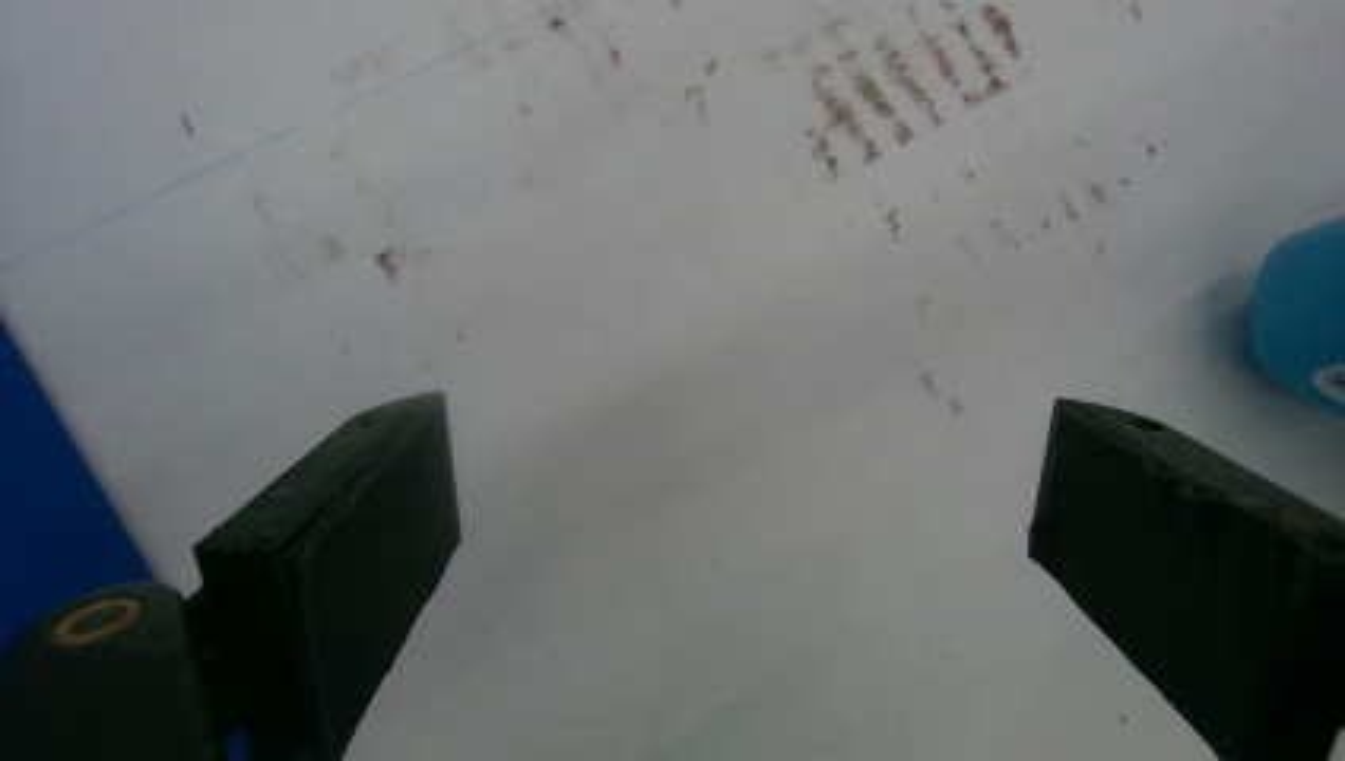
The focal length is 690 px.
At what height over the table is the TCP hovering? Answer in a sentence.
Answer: The drop is 0.066 m.
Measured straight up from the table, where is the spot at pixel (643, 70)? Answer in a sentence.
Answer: It's 0.000 m up.
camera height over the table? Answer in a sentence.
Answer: It's 0.177 m up.
